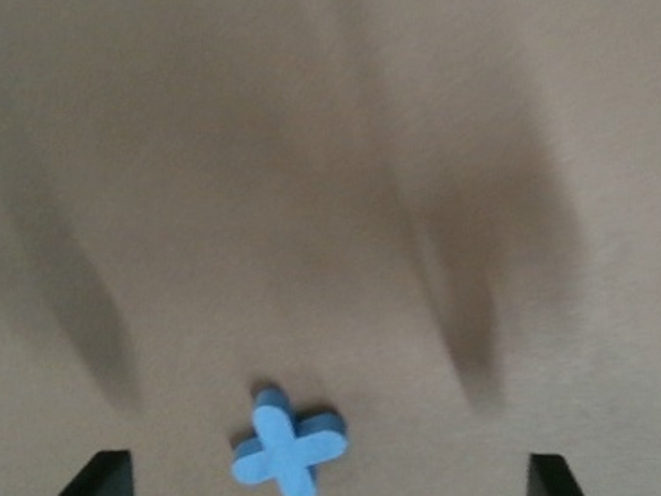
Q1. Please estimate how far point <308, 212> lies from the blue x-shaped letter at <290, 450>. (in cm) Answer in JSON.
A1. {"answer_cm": 5.8}

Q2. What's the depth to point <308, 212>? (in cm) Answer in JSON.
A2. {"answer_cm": 15.9}

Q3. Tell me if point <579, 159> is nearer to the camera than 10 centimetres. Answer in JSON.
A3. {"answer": false}

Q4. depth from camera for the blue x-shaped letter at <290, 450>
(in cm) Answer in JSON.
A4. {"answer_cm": 17.0}

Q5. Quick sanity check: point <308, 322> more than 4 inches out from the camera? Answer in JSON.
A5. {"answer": true}

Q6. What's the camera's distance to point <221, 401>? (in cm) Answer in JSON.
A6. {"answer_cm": 17.8}

